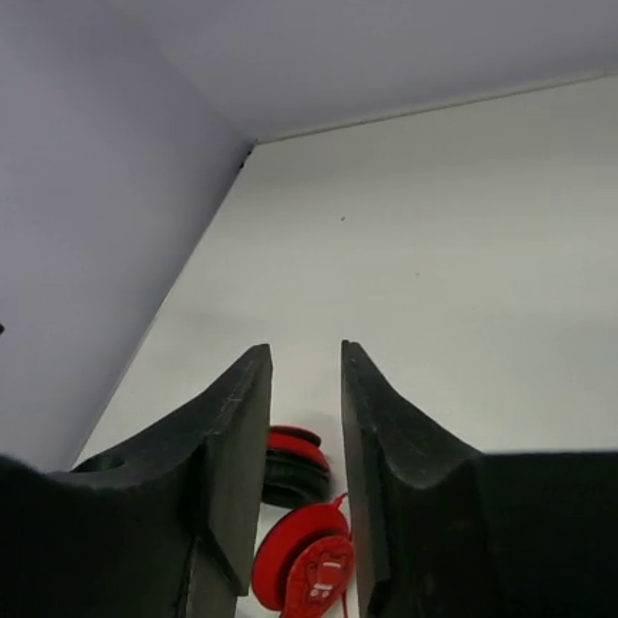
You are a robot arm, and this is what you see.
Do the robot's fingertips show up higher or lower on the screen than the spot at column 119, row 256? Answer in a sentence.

In the photo, the robot's fingertips appear lower than the spot at column 119, row 256.

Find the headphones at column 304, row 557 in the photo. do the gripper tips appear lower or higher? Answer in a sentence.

The gripper tips are higher in the photo.

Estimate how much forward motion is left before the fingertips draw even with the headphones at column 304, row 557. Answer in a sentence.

Ignoring sideways offset, the headphones at column 304, row 557 is ahead of the fingertips along the approach axis by 2.4 centimetres.

